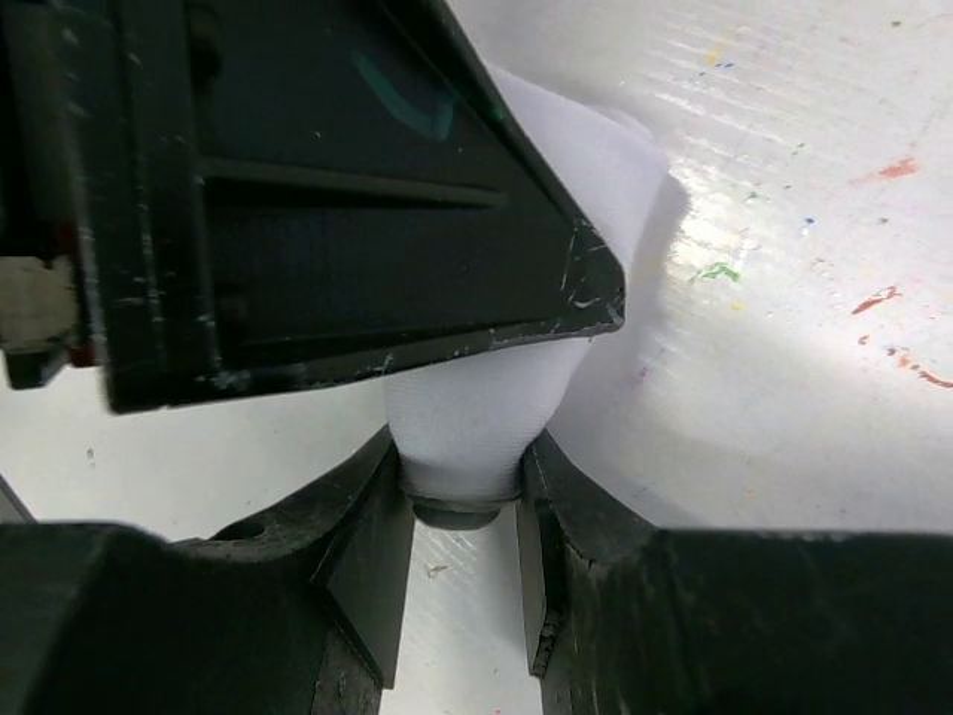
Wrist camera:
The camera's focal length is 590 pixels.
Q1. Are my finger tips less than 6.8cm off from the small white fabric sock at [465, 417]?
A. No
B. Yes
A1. B.

